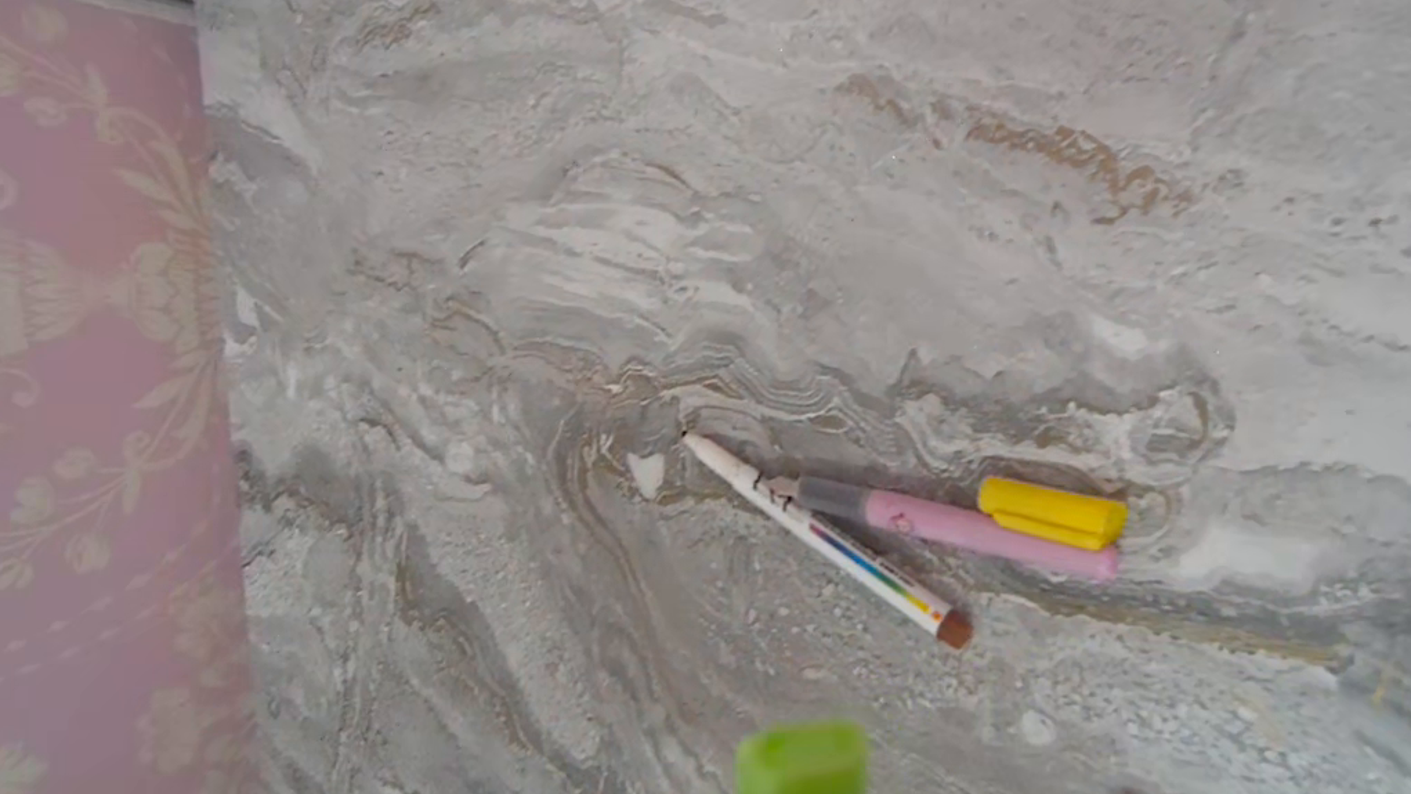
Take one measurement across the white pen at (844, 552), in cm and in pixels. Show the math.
True span ≈ 12.7 cm
Opposite edges: (683, 440), (968, 638)
Span in the image = √((968 − 683)² + (638 − 440)²) = 347 px
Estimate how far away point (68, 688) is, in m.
0.58
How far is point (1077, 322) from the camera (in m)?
0.28
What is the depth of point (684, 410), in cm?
36.9
